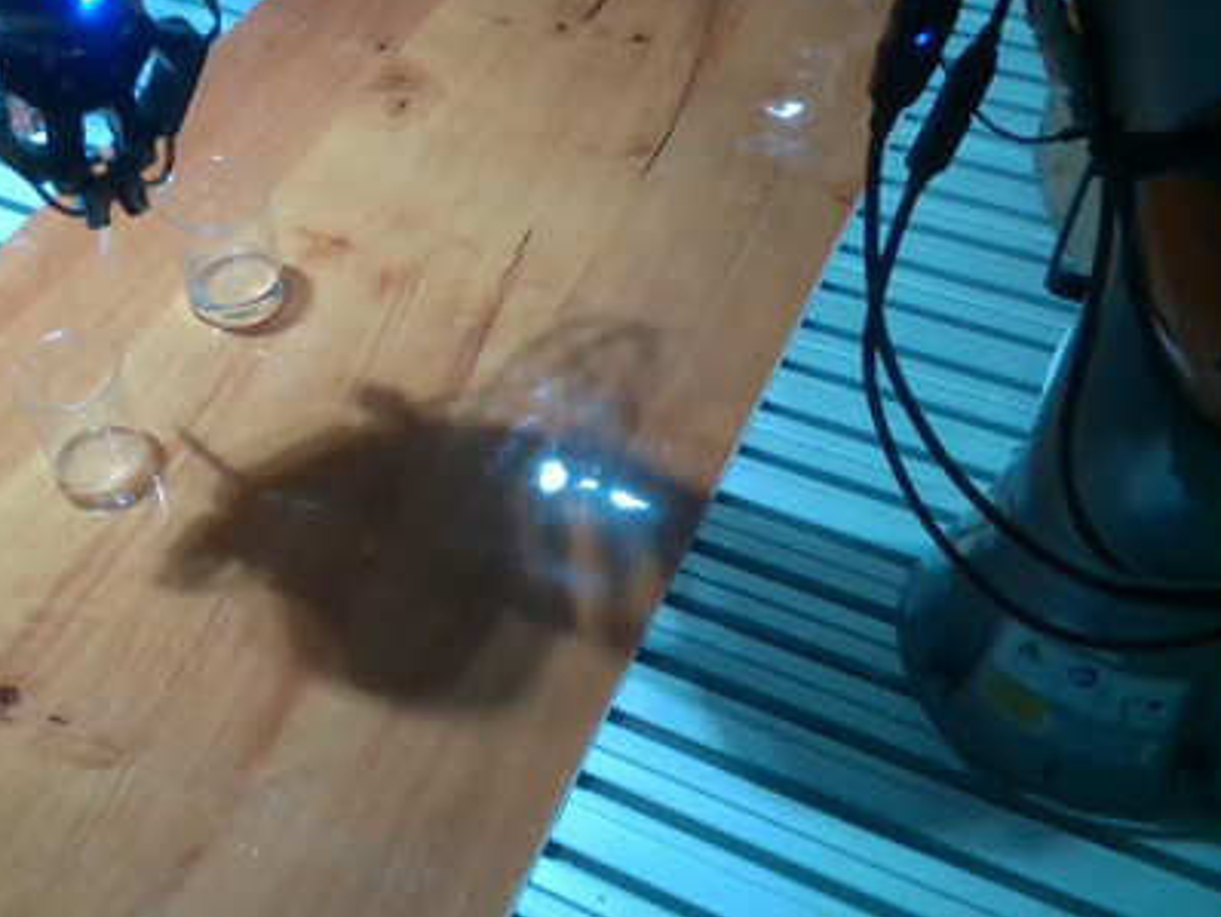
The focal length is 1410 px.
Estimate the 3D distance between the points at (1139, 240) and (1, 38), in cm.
50.7
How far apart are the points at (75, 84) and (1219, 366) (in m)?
0.526
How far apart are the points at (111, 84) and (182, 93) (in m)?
0.046
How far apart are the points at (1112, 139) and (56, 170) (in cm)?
51.1
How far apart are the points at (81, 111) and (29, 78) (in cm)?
3.6
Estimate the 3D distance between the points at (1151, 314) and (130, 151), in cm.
50.6
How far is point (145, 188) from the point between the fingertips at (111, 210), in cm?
2.4
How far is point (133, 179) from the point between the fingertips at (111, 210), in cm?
3.0
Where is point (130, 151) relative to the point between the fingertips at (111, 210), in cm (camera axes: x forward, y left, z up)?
-3.6, -1.9, 2.6
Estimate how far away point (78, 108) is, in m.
0.715
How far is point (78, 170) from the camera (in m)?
0.746
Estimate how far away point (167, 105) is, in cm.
75.0
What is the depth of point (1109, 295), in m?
0.548
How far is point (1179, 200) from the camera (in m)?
0.488
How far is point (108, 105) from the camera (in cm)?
73.2
